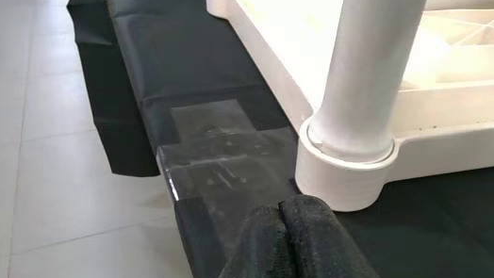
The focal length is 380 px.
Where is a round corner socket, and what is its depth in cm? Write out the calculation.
Location: (350, 186)
Edge pixels: (297, 156), (384, 184)
Size in pixels = sqrt((384 - 297)**2 + (184 - 156)**2) = 91 px
Real size ~ 4.7 cm
Depth = focal length * real size / size in pixels = 380 * 4.7 / 91 = 19.6 cm
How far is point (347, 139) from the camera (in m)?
0.18
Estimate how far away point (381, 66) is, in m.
0.16
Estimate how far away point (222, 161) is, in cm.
22.9
